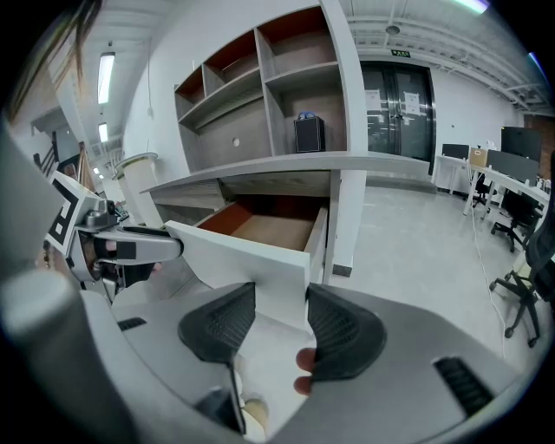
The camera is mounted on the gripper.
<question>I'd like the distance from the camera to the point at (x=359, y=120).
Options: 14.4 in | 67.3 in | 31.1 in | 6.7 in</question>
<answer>14.4 in</answer>
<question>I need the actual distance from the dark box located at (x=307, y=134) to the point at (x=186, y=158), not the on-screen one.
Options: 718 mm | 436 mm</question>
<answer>718 mm</answer>
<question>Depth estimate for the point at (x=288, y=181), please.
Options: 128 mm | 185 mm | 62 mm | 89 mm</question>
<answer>185 mm</answer>
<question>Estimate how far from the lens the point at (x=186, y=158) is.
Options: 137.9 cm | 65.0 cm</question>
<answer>65.0 cm</answer>
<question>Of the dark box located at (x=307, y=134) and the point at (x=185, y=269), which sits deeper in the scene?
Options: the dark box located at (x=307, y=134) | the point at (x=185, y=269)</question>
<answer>the point at (x=185, y=269)</answer>
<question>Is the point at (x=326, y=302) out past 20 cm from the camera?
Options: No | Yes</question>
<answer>No</answer>
